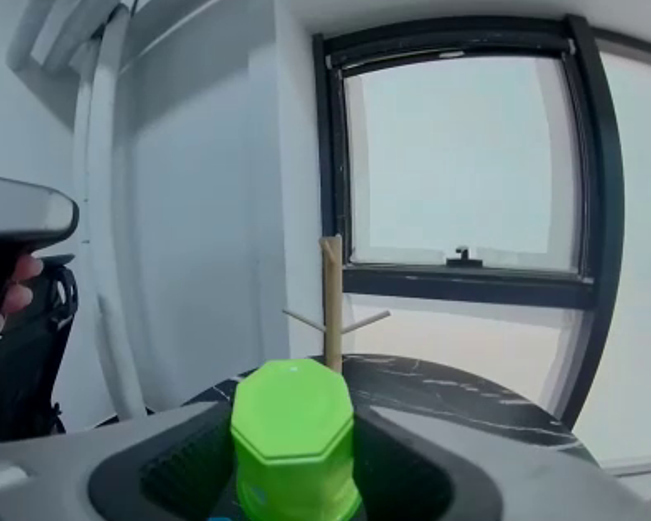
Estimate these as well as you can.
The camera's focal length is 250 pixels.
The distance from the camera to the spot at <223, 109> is 26 inches.
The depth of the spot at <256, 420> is 3 inches.
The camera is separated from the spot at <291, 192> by 26 inches.
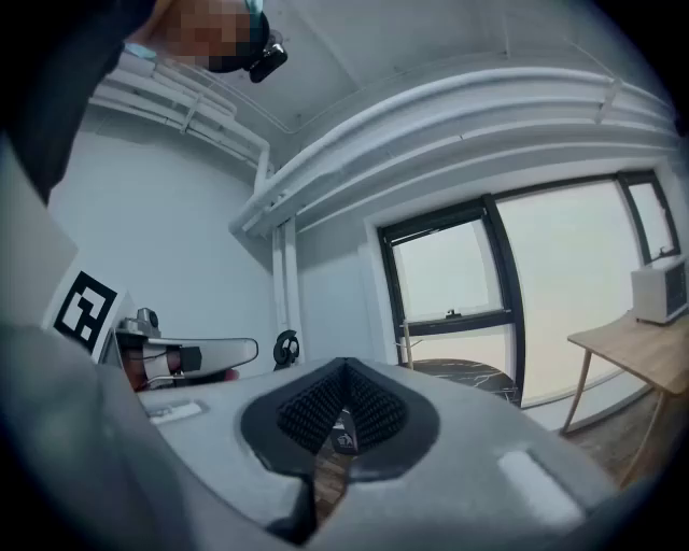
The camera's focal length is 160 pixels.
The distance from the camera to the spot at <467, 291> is 43 inches.
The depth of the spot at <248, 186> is 63 inches.
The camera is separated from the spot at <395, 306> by 51 inches.
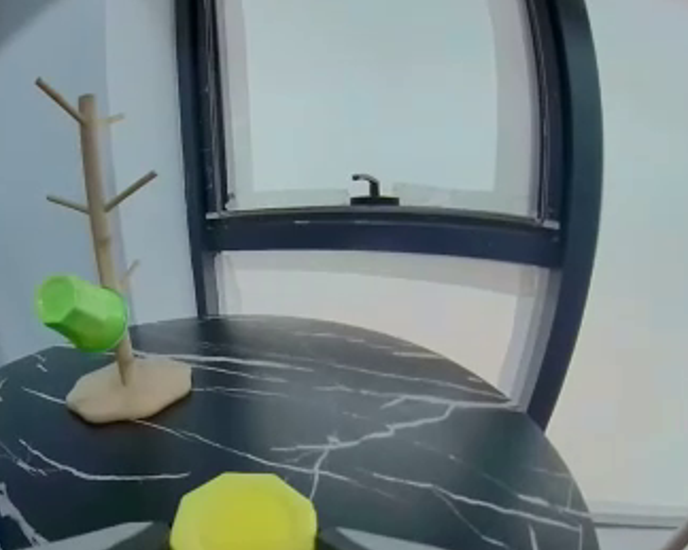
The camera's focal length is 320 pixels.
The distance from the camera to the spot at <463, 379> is 16 inches.
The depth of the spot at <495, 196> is 33 inches.
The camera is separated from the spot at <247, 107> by 34 inches.
